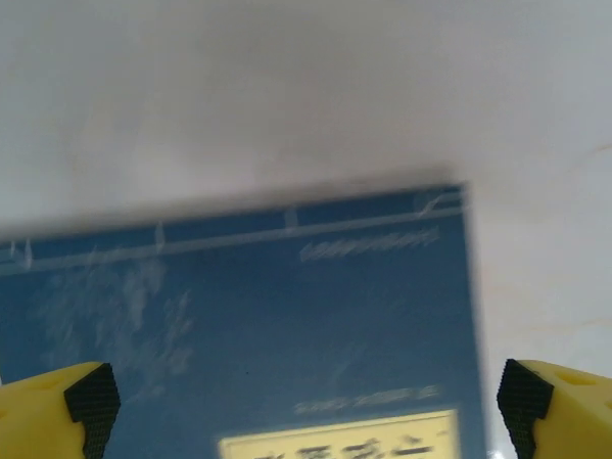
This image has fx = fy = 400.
Straight-line distance, point [116, 14] to point [347, 224]? I need it in centimeters.
11.5 cm.
Depth to point [525, 134], please. I need it in centimeters.
15.6 cm.
What's the depth of point [443, 389] in this frame? I need it in centimeters.
15.7 cm.
Quick check: how far is point [196, 121] from point [443, 389]? I need it in centimeters.
14.1 cm.
Camera distance of point [116, 14]? I need it in centimeters.
14.6 cm.
